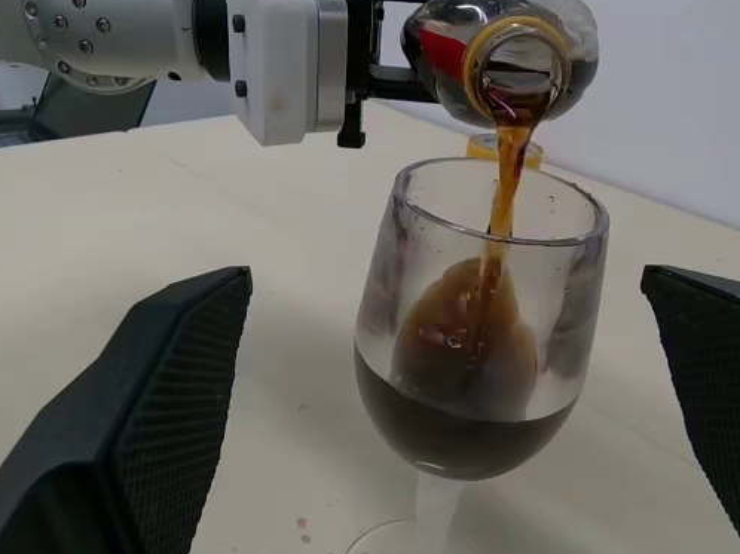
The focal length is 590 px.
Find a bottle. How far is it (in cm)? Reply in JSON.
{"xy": [502, 49], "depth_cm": 15.7}
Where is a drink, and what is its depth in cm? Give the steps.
Pixel: (449, 444)
Edge pixels: (365, 403), (540, 448)
Size in the image = sqrt((540 - 365)^2 + (448 - 403)^2) = 181 px
Physical size ≈ 5.2 cm
Depth = focal length * physical size / size in the image = 590 * 5.2 / 181 = 17.0 cm
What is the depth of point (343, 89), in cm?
20.2
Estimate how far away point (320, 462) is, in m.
0.274
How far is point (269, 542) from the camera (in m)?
0.236
